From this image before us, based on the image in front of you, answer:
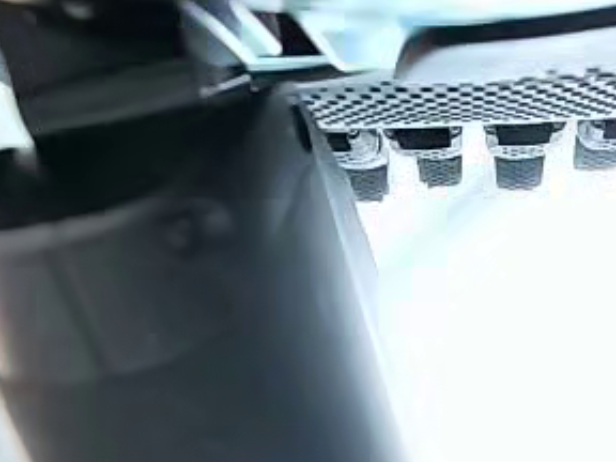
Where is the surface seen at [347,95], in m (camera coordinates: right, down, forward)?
(0.005, -0.017, 0.085)

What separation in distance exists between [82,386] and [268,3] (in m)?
0.035

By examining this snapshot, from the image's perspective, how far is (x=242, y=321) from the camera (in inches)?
2.34

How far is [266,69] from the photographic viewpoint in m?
0.074

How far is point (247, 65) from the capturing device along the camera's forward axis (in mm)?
70

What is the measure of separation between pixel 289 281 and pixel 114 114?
0.063 feet

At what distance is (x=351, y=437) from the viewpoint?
65mm

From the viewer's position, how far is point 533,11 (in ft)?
0.174

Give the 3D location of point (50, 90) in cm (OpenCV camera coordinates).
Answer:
(-2.0, -1.1, 6.0)

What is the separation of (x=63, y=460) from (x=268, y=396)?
1.8 centimetres

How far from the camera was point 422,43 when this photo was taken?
0.063 meters

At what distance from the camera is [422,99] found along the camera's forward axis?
3.25 inches

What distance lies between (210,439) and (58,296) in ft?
0.057

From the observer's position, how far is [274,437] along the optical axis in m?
0.062

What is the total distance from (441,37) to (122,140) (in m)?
0.029

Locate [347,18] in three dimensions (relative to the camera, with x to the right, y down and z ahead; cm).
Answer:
(0.4, -1.8, 5.9)

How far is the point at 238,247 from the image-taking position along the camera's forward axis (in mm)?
58
